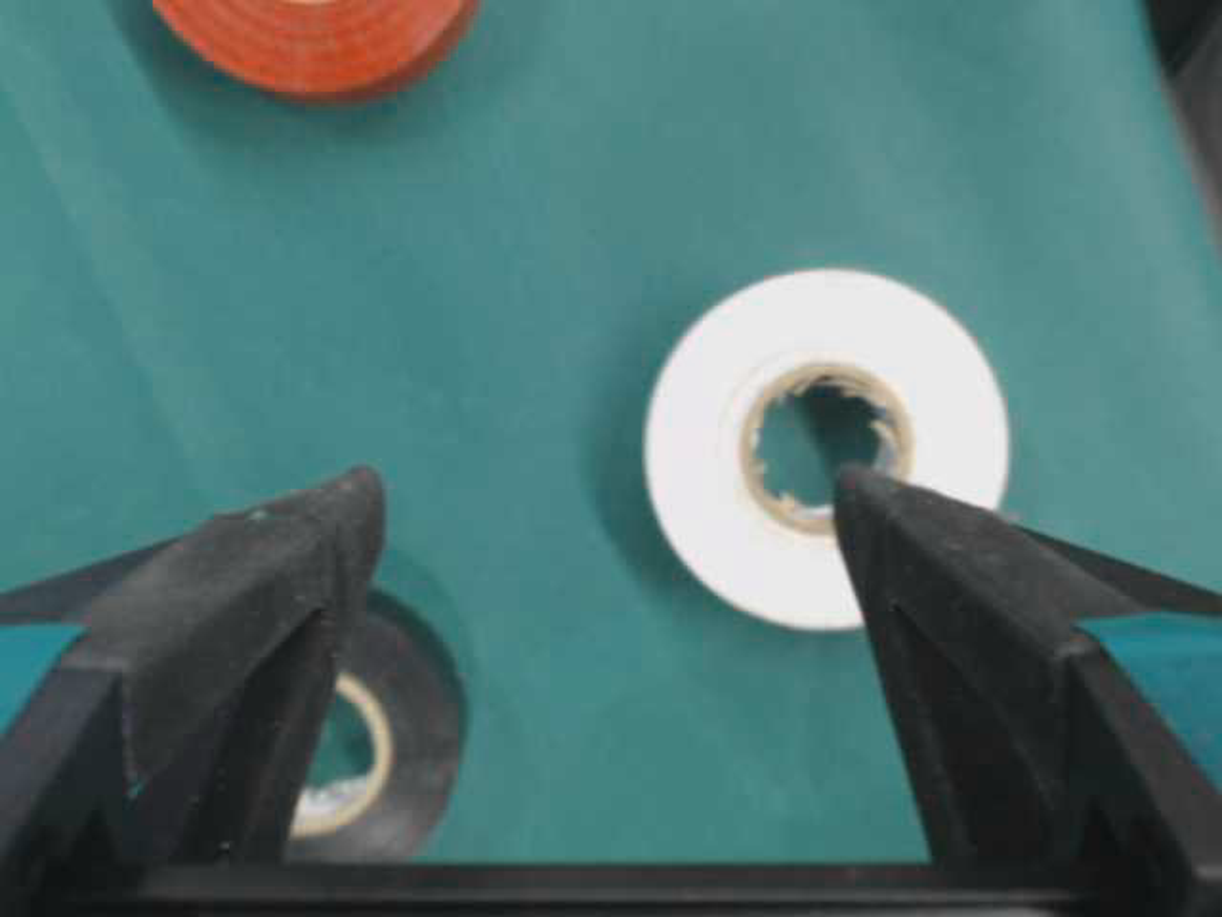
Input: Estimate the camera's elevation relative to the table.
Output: The camera is at 27.9 centimeters.
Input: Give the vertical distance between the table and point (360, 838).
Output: It's 1.7 centimeters up.
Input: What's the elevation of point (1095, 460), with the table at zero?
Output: Its height is 0.0 centimeters.
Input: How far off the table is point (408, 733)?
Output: Its height is 1.7 centimeters.
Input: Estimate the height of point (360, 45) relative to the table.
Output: It's 1.8 centimeters up.
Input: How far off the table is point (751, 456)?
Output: Its height is 1.6 centimeters.
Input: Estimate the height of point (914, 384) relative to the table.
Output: It's 1.8 centimeters up.
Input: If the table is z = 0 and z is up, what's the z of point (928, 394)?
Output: Its height is 1.9 centimeters.
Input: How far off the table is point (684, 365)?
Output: It's 1.8 centimeters up.
